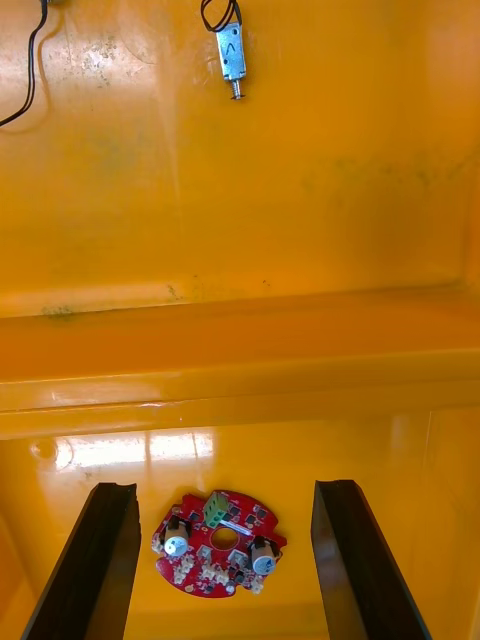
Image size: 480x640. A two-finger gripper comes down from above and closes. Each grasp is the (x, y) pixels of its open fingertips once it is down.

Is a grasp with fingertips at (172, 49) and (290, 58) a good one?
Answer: Yes

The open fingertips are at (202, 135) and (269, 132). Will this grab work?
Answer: No

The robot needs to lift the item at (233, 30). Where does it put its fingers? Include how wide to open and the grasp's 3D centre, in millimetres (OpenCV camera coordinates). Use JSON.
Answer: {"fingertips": [[196, 68], [267, 62]], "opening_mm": 32, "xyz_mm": [1, -111, 176]}

